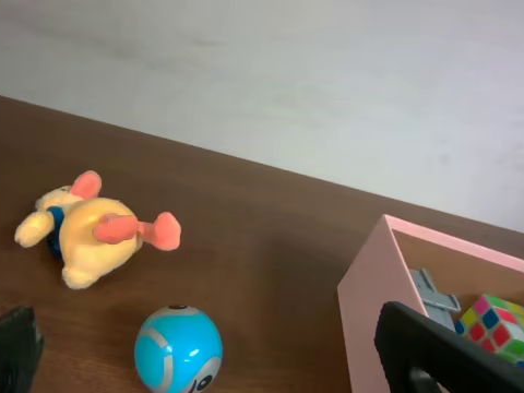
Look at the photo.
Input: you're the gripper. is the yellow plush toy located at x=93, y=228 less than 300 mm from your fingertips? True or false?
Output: true
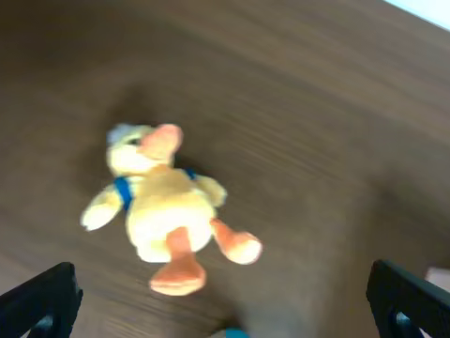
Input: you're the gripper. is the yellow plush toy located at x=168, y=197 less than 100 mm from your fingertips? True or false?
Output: false
